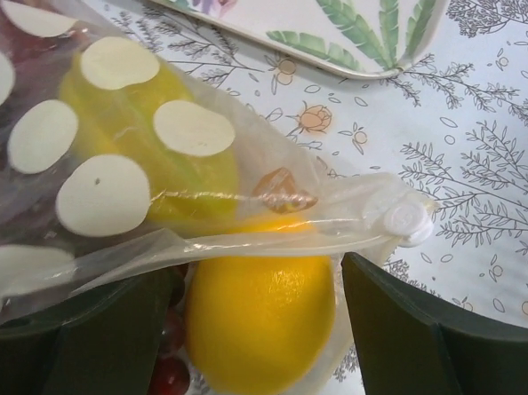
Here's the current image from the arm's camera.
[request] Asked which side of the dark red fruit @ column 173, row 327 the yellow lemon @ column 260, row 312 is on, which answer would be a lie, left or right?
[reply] Left
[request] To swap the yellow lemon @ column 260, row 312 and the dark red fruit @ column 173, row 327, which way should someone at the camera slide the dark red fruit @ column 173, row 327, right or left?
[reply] Right
